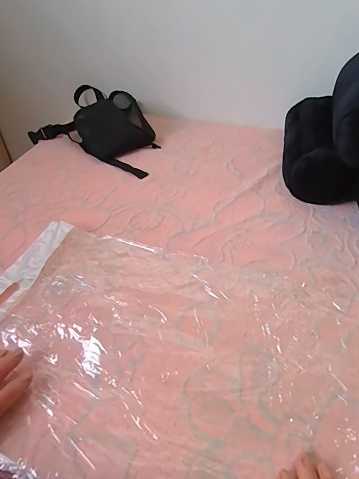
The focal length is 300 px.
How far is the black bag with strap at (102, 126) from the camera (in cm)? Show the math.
Edges: (28, 135), (148, 174)
Physical span ~ 30.7 cm
Apparent span = sqrt((148 - 28)**2 + (174 - 135)**2) = 126 px
Depth = focal length * physical span / apparent span = 300 * 30.7 / 126 = 73.1 cm
